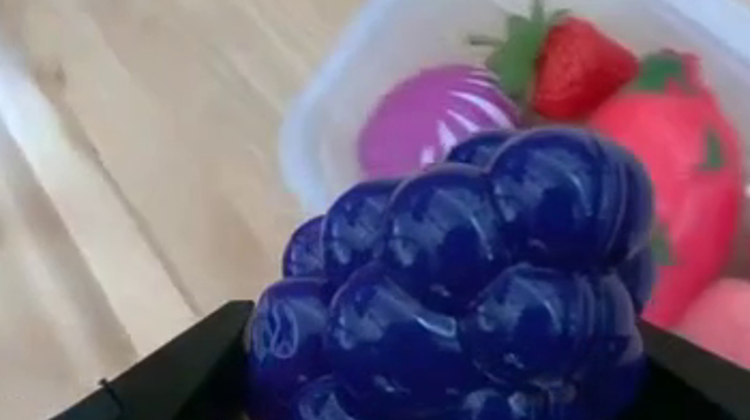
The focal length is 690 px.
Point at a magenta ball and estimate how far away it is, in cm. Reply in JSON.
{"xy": [433, 116], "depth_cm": 21.2}
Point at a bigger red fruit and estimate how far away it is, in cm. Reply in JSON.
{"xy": [686, 185], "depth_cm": 17.4}
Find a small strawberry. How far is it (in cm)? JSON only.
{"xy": [568, 61], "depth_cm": 20.3}
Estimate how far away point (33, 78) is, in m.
0.432
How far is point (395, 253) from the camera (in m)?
0.076
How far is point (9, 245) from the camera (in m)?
0.430
